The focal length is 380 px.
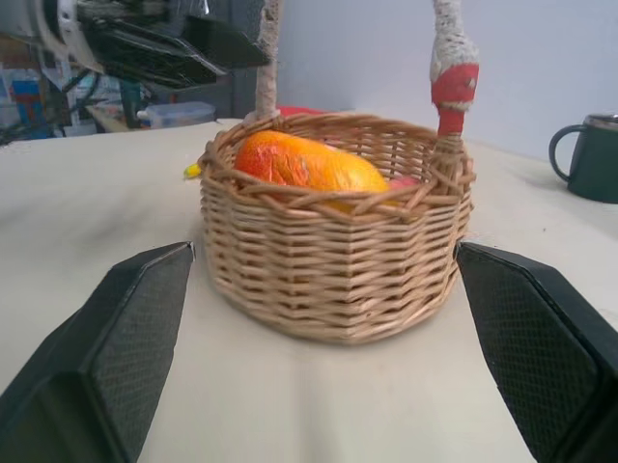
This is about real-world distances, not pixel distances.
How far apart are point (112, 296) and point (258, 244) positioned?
0.15 meters

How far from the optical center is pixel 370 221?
7.60 inches

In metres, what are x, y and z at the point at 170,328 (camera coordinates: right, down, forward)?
(-0.030, 0.022, 0.084)

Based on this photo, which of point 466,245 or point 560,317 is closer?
point 560,317

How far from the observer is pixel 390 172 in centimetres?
35.3

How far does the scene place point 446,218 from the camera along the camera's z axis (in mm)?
210

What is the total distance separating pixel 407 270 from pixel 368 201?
51mm

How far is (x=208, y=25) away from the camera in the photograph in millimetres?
240

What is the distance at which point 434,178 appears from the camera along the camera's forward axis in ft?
0.68

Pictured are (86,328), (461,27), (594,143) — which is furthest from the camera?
(594,143)

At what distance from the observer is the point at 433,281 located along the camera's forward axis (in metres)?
0.23

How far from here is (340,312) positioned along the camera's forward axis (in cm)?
21.6

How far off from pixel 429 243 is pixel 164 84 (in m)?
0.19

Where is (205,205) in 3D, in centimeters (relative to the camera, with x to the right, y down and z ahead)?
(-6.4, -1.5, 24.6)

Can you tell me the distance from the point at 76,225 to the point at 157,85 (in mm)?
192

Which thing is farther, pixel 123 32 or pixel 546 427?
pixel 123 32

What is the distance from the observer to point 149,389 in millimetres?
71

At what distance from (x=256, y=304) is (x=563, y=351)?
193mm

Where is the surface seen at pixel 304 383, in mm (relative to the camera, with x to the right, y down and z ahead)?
(0, 82, 202)

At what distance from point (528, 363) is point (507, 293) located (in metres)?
0.01

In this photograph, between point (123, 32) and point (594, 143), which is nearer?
point (123, 32)

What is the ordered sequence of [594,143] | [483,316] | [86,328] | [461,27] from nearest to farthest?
[86,328]
[483,316]
[461,27]
[594,143]

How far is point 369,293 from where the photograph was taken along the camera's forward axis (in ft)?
0.69
